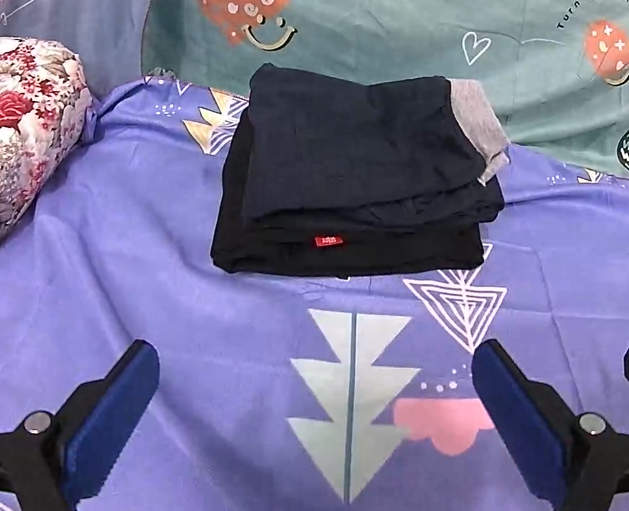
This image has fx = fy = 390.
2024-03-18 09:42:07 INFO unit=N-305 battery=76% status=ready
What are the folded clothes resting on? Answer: They are resting on a purple sheet printed with tree-like and geometric shapes.
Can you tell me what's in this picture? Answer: Two gripper fingers reach over a purple patterned sheet where dark folded clothes are stacked, with a floral cushion-like item at the left and a green printed fabric behind.
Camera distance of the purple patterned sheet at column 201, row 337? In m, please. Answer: About 0.30 m
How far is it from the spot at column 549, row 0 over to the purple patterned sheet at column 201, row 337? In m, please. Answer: About 0.62 m
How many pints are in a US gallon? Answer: 8 pints
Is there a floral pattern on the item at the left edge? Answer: Yes, it has a pattern of red and pale flowers.
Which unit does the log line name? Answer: The log line names unit N-305.
